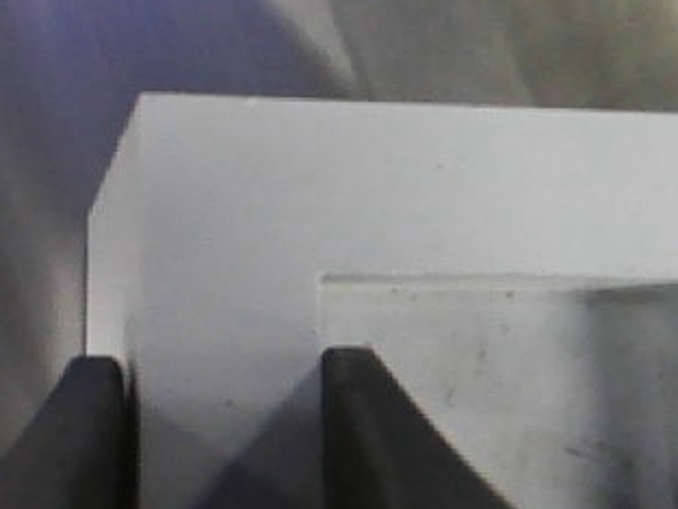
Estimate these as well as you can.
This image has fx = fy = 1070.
Question: Determine whether the point at (20,89) or the point at (317,464) is closer to the camera.
Answer: the point at (317,464)

Question: Could you estimate how far the point at (349,239) is from the camera, in inches?
Answer: roughly 4.5 in

Question: How far off is the point at (401,427) from the point at (105,44), in inches?
Answer: roughly 5.8 in

Question: What's the distance from my viewpoint to the point at (105,44), in inches?
Answer: roughly 8.7 in

Question: The point at (317,464) to the point at (349,239), how far, in inches?
Answer: roughly 0.9 in

Question: What distance separates the point at (50,265) from the camera, in inches?
Answer: roughly 8.4 in

Question: From where the camera sits, does the point at (27,276) lie nearer than the point at (401,427)?
Answer: no

Question: What is the Euclidean distance between the point at (27,276) and the point at (50,265), in inches?
Answer: roughly 0.2 in

